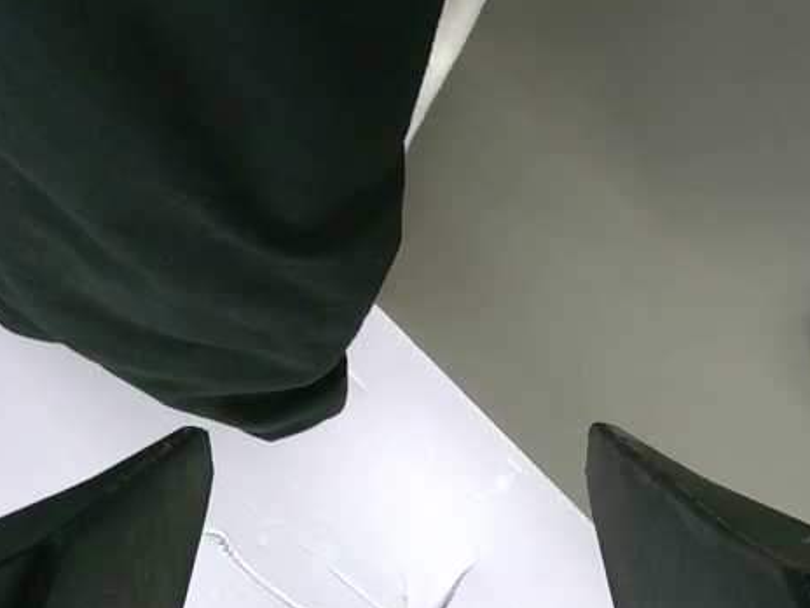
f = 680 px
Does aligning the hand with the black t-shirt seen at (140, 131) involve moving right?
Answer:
No.
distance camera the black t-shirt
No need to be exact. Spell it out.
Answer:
Twelve centimetres.
